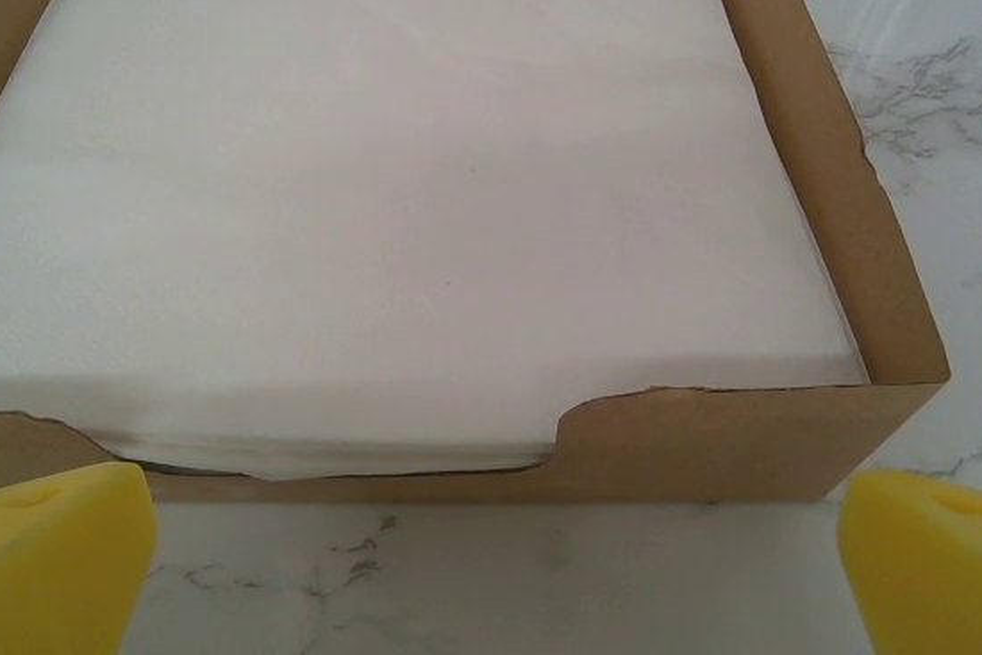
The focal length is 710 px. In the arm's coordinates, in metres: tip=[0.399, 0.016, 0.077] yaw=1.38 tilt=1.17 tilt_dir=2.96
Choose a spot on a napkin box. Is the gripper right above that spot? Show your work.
Napkin box: at (459, 450)
Where the gripper would land: (501, 617)
Offset right in the image ≈ -0.007 m
Offset up in the image ≈ 0.022 m
Image right, in the arm's axes = (cos(yaw), sin(yaw)) = (cos(1.38), sin(1.38)) = (0.190, 0.982)
Image up, in the arm's axes = (-sin(yaw), cos(yaw)) = (-0.982, 0.190)
Move = offset right × image right + offset up × image up = -0.007 × (0.190, 0.982) + 0.022 × (-0.982, 0.190) = (-0.023, -0.003) m
Target = tip + move = (0.399, 0.016) + (-0.023, -0.003) = (0.376, 0.013) m
Distance to move = √((-0.023)² + (-0.003)²) = 0.023 m
Lined up (within 0.02 m)? 0.023 ≥ 0.02, so no
